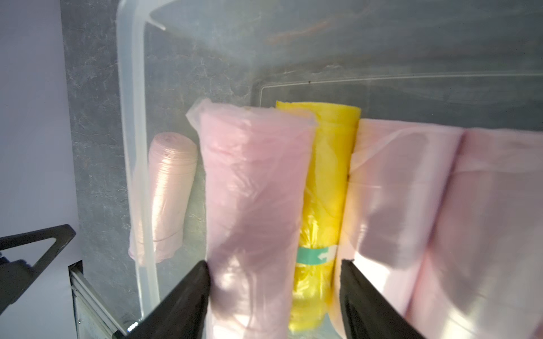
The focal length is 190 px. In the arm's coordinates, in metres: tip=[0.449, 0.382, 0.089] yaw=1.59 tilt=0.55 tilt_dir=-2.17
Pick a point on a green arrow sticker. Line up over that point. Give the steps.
Green arrow sticker: at (312, 257)
Where the gripper would land: (272, 274)
Gap right in the picture: about 0.013 m
Gap up in the picture: about -0.002 m
Picture right, in the arm's axes = (cos(yaw), sin(yaw)) = (cos(1.59), sin(1.59)) = (-0.019, 1.000)
Picture up, in the arm's axes = (-sin(yaw), cos(yaw)) = (-1.000, -0.019)
Move = gap right * picture right + gap up * picture up = 0.013 * (-0.019, 1.000) + (-0.002) * (-1.000, -0.019) = (0.002, 0.013) m
Goal = tip + move = (0.449, 0.382) + (0.002, 0.013) = (0.451, 0.395) m
Distance to move = sqrt(0.002^2 + 0.013^2) = 0.013 m
Lined up before moving (within 0.02 m)? 0.013 < 0.02, so yes
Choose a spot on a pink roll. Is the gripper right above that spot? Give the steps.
Pink roll: at (478, 297)
Where the gripper would land: (272, 274)
Gap right in the picture: about 0.083 m
Gap up in the picture: about 0.002 m
Picture right, in the arm's axes = (cos(yaw), sin(yaw)) = (cos(1.59), sin(1.59)) = (-0.019, 1.000)
Picture up, in the arm's axes = (-sin(yaw), cos(yaw)) = (-1.000, -0.019)
Move = gap right * picture right + gap up * picture up = 0.083 * (-0.019, 1.000) + 0.002 * (-1.000, -0.019) = (-0.004, 0.083) m
Goal = tip + move = (0.449, 0.382) + (-0.004, 0.083) = (0.445, 0.465) m
Distance to move = sqrt((-0.004)^2 + 0.083^2) = 0.083 m
Lined up (within 0.02 m)? 0.083 >= 0.02, so no
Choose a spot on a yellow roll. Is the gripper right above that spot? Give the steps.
Yellow roll: at (338, 118)
Where the gripper would land: (272, 274)
Gap right in the picture: about 0.022 m
Gap up in the picture: about 0.073 m
Picture right, in the arm's axes = (cos(yaw), sin(yaw)) = (cos(1.59), sin(1.59)) = (-0.019, 1.000)
Picture up, in the arm's axes = (-sin(yaw), cos(yaw)) = (-1.000, -0.019)
Move = gap right * picture right + gap up * picture up = 0.022 * (-0.019, 1.000) + 0.073 * (-1.000, -0.019) = (-0.073, 0.021) m
Goal = tip + move = (0.449, 0.382) + (-0.073, 0.021) = (0.376, 0.403) m
Distance to move = sqrt((-0.073)^2 + 0.021^2) = 0.076 m
Lined up (within 0.02 m)? 0.076 >= 0.02, so no
